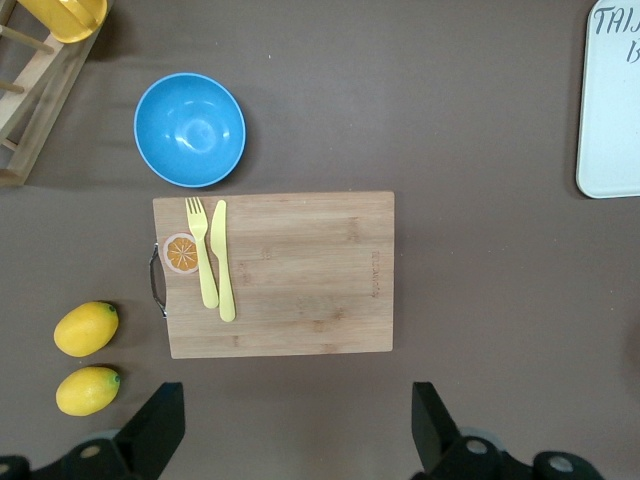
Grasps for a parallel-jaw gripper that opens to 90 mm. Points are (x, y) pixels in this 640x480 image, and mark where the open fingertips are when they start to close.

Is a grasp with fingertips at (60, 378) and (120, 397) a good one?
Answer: Yes

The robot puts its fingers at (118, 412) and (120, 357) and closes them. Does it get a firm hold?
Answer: No

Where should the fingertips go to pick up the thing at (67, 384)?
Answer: [[66, 368], [114, 407]]

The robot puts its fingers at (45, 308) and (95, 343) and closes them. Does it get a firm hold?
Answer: No

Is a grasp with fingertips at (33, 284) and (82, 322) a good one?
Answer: No

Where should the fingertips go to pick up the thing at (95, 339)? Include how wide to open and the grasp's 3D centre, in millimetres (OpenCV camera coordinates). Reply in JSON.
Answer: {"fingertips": [[68, 303], [110, 350]], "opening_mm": 85, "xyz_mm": [-326, 116, 537]}

